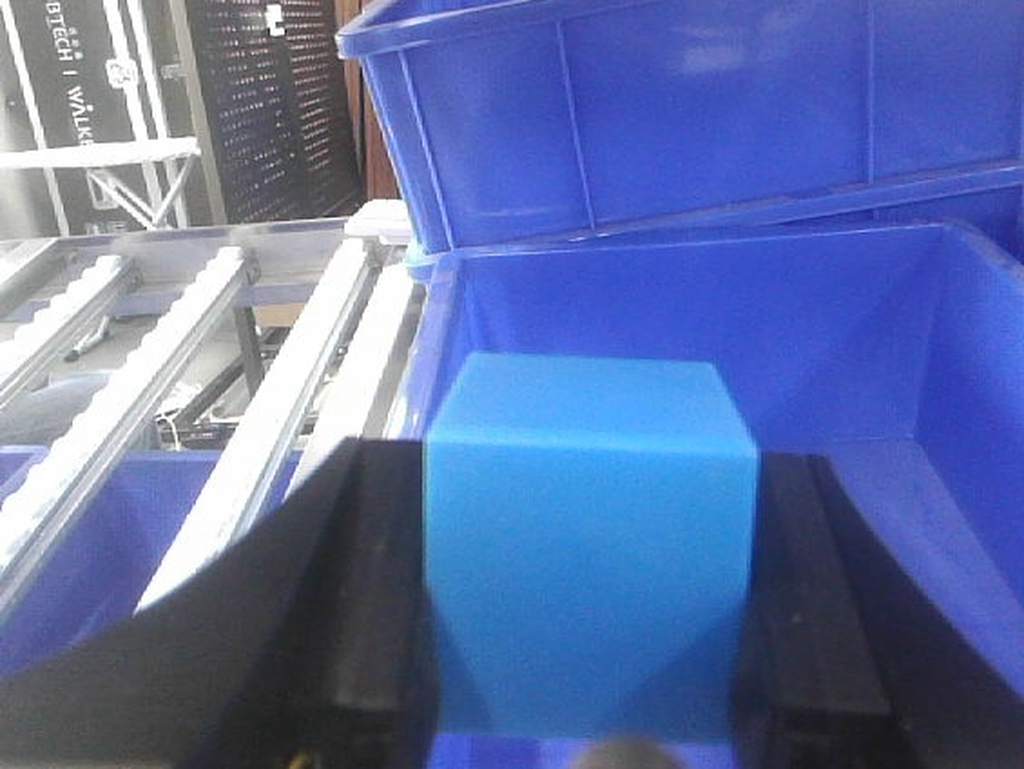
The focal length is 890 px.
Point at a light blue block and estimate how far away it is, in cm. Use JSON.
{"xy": [593, 479], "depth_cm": 9.7}
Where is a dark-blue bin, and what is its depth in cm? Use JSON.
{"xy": [695, 68], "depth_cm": 56.4}
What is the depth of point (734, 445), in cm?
9.7
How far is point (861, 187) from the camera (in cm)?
59.6
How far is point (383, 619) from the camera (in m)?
0.087
